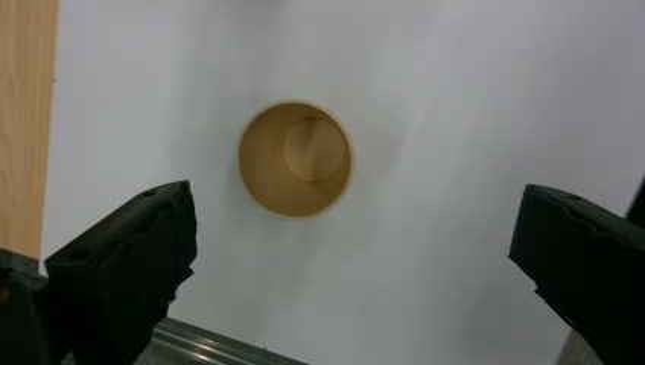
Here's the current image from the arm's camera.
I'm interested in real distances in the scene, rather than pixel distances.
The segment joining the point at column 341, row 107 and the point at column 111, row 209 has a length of 24.2 centimetres.
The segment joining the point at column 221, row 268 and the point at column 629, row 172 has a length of 35.3 centimetres.
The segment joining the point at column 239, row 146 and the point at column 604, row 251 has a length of 18.0 centimetres.
